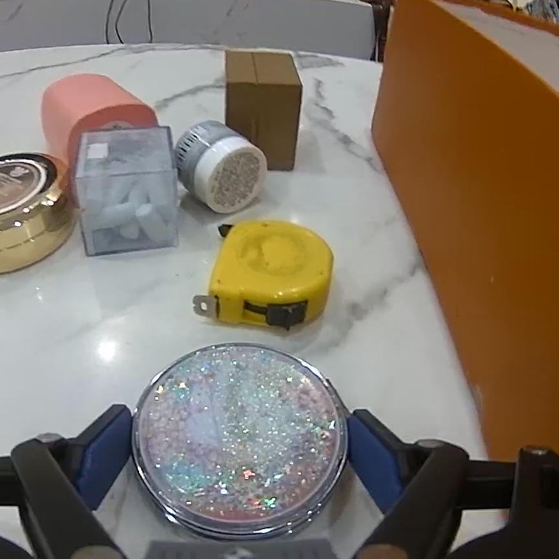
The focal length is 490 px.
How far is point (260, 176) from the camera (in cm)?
24.9
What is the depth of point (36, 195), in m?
0.215
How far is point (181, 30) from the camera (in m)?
1.216
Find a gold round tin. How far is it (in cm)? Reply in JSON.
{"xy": [6, 213], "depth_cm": 20.7}
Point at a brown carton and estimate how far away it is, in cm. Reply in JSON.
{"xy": [264, 90], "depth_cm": 24.8}
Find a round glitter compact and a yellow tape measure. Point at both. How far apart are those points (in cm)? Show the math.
Round glitter compact: pixel (240, 441), depth ≈ 12.8 cm
Yellow tape measure: pixel (269, 281), depth ≈ 19.3 cm
Difference in the image plane ≈ 4.7 cm
Depth difference = 19.3 - 12.8 = 6.5 cm
Distance = √(difference in the image plane² + depth difference²) = √(4.7² + 6.5²) = 8.0 cm
